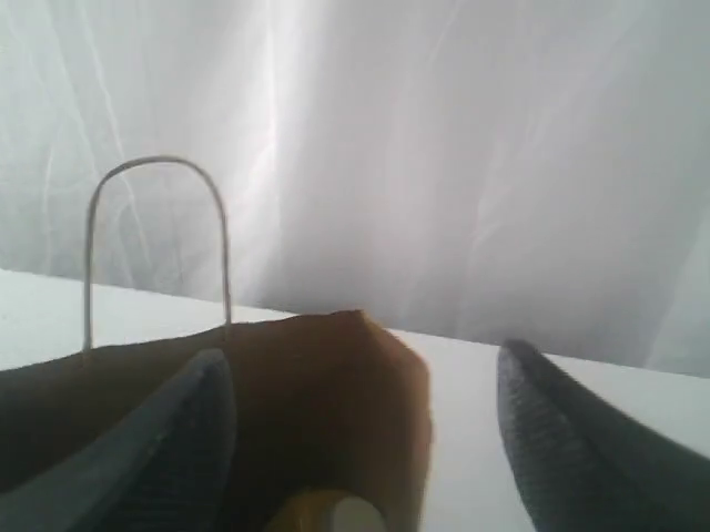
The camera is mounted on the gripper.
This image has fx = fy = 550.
**Identify the one closer to the camera: the spot at pixel column 100, row 391 or the spot at pixel column 647, row 115.**
the spot at pixel column 100, row 391

**At what distance from the camera does the spot at pixel column 676, row 59 appear? No need to be exact.**
50 centimeters

**Could you work out the distance between the spot at pixel column 445, row 403 and the spot at pixel column 508, row 174? No need to be exact.**
26 centimeters

**If you measured straight from the spot at pixel column 100, row 391 to the spot at pixel column 676, row 59 with a ruler, what would you get? No need to be exact.**
54 centimeters

